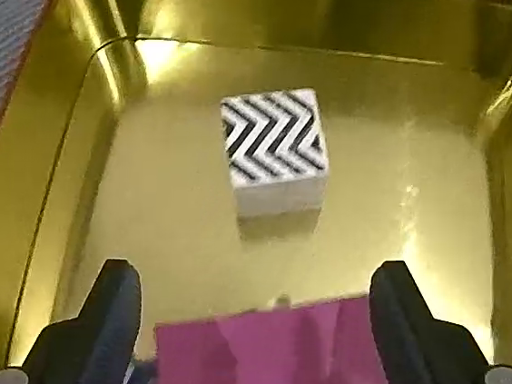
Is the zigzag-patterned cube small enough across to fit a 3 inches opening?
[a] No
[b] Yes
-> b
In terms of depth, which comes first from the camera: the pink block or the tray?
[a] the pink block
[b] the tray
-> a
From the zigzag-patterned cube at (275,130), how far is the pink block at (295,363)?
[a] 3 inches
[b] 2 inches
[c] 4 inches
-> a
